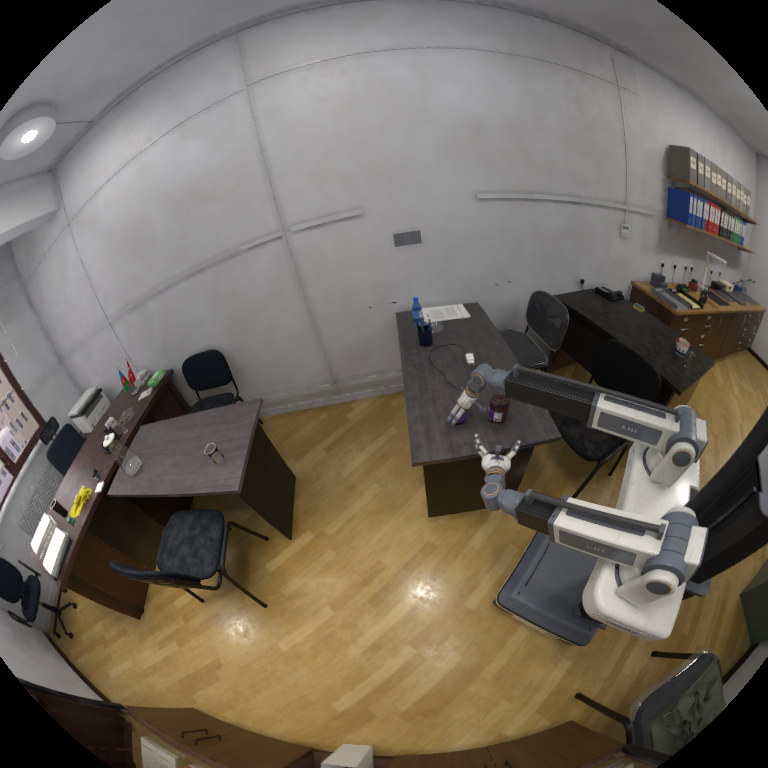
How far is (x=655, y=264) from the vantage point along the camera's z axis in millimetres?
1737

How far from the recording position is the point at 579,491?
1.242 metres

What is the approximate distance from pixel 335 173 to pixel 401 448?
188.6cm

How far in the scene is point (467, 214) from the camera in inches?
62.23

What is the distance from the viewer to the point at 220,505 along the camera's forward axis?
5.882 feet

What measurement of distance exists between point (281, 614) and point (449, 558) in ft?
3.342

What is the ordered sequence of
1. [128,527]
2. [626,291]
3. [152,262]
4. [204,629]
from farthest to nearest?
[626,291] > [152,262] > [128,527] > [204,629]

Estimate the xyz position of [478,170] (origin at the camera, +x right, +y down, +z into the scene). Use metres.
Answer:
(0.604, -1.365, 1.385)

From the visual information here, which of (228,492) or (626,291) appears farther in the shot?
(626,291)

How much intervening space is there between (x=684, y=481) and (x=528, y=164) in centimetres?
197.6

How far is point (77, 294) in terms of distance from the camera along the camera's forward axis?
141.6cm

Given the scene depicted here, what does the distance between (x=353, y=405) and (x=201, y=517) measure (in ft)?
5.007

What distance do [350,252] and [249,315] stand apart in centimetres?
87.1

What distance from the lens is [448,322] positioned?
5.774 feet

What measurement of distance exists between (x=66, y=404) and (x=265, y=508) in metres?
3.120

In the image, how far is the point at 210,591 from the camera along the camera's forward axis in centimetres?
125.3

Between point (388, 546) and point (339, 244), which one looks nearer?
point (388, 546)

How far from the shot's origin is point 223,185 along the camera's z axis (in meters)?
1.285

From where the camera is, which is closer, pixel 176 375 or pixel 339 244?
pixel 339 244

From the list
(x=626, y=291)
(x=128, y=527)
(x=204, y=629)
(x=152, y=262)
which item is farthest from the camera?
(x=626, y=291)

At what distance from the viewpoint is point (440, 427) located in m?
1.122

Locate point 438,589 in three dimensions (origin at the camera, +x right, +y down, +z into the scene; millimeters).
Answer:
(287, 1082, 1204)

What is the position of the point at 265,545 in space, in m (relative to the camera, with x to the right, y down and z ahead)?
(-0.769, 1.048, 1.525)
